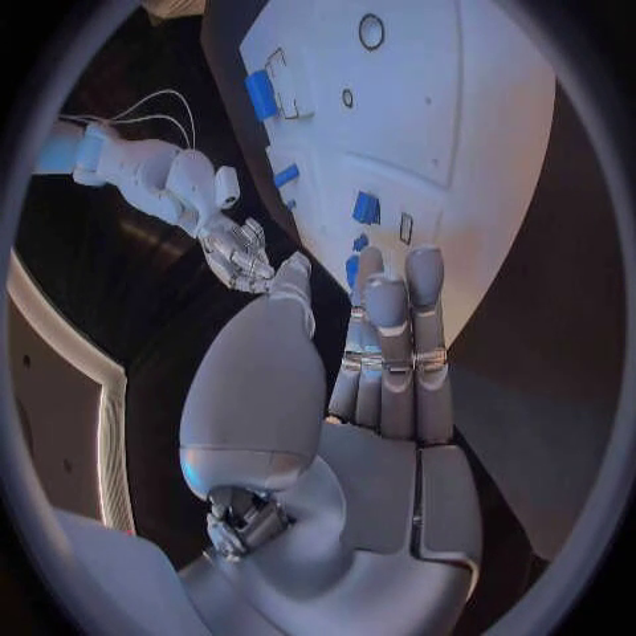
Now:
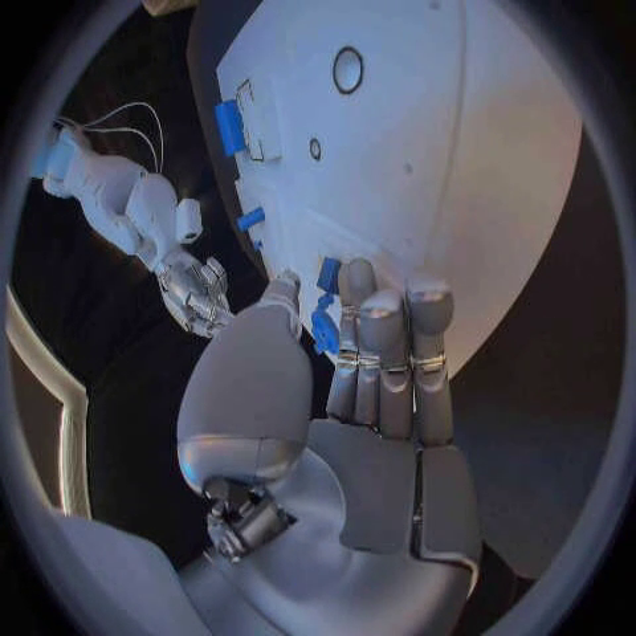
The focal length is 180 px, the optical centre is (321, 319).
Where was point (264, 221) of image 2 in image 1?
[298, 176]
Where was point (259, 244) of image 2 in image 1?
[291, 203]
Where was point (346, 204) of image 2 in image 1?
[378, 141]
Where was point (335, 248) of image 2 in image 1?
[369, 185]
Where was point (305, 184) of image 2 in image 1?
[339, 132]
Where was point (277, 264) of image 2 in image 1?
[311, 216]
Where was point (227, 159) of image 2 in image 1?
[257, 127]
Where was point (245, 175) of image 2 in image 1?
[277, 138]
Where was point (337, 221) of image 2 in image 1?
[370, 159]
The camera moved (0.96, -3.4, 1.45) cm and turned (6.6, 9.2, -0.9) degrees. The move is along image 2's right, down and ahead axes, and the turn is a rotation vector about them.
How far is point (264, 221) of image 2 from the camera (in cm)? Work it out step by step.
In image 1: (298, 176)
Lens distortion: too large to triangulate
Estimated depth ≈ 23.6 cm
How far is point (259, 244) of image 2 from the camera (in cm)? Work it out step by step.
In image 1: (291, 203)
Lens distortion: too large to triangulate
Estimated depth ≈ 28.6 cm
